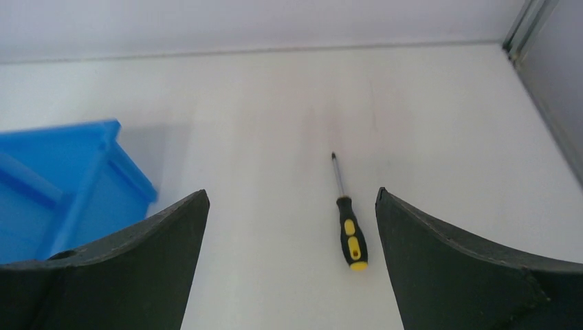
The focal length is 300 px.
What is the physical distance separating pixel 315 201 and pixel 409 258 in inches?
10.05

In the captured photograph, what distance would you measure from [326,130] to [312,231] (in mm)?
153

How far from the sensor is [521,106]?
41.8 centimetres

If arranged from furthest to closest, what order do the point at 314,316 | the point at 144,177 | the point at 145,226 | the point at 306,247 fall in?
the point at 144,177 → the point at 306,247 → the point at 314,316 → the point at 145,226

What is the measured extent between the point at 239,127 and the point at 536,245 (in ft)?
1.27

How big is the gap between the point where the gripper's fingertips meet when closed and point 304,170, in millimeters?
240

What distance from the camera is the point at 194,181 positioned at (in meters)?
0.40

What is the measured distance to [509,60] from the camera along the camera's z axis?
50.4 centimetres

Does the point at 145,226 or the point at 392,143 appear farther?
the point at 392,143

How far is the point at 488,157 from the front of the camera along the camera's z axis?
374 millimetres

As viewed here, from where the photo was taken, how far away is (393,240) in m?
0.12

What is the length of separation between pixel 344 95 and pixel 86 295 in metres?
0.44

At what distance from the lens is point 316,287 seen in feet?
1.00

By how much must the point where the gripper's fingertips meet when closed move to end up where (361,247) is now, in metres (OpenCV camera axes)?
(0.070, 0.067, 0.149)

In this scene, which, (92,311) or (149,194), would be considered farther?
(149,194)

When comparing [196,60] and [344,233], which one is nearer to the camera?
[344,233]

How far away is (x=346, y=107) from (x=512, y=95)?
0.793 ft

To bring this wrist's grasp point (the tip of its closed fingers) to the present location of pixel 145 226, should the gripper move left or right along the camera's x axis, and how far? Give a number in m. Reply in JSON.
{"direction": "left", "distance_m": 0.048}

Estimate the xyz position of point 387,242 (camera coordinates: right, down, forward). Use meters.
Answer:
(0.041, 0.035, 0.131)

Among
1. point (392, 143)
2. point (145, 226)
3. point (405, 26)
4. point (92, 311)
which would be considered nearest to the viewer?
point (92, 311)

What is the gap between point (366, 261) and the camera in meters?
0.29

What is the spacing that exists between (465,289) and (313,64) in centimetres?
49.1

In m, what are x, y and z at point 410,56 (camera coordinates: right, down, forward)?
(0.201, -0.185, 0.511)

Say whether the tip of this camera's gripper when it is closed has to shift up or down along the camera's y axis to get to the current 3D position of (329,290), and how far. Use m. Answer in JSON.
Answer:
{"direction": "down", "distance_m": 0.112}

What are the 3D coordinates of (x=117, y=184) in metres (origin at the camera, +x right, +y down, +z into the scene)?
(-0.189, 0.023, 0.317)

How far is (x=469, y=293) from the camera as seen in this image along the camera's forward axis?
7.1 cm

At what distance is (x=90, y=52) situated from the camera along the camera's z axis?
0.61m
